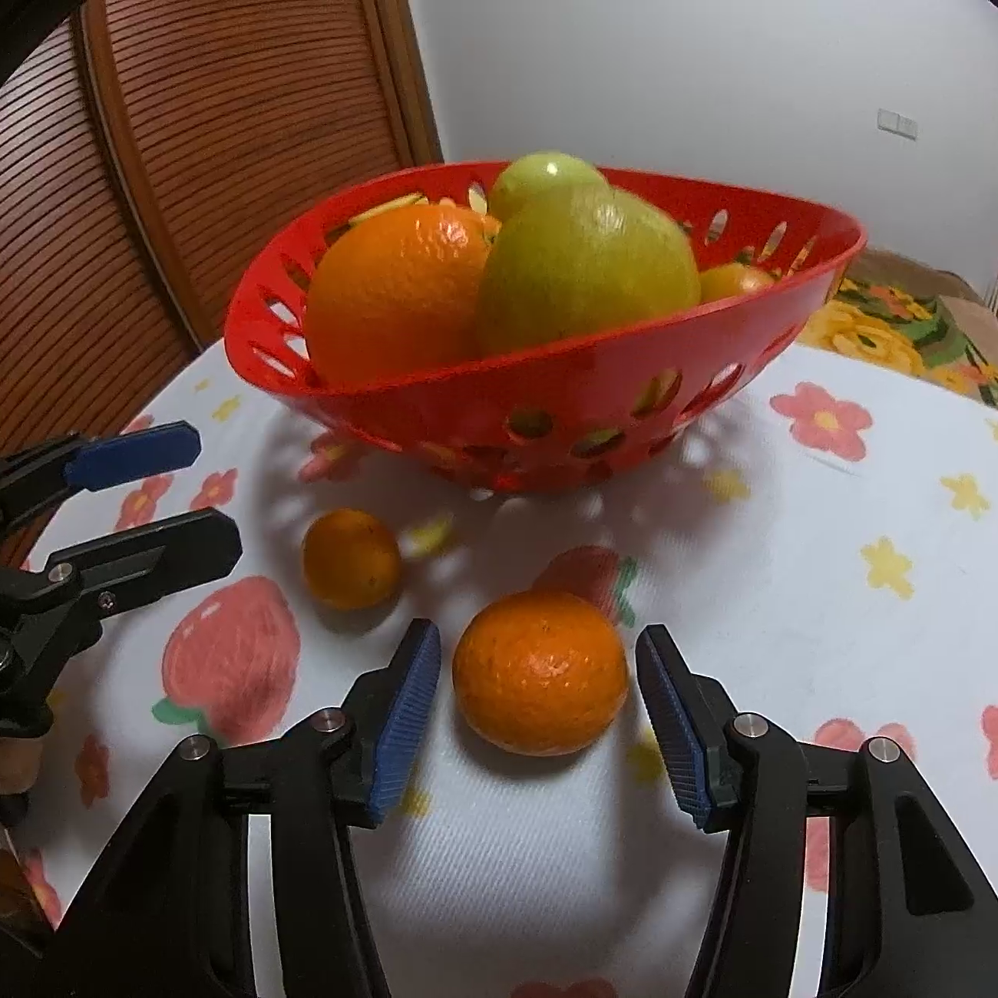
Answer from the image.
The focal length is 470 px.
* **gripper opening for the bigger mandarin:** 0.044 metres
* **camera proximity the desk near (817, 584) vs the bigger mandarin:** the bigger mandarin
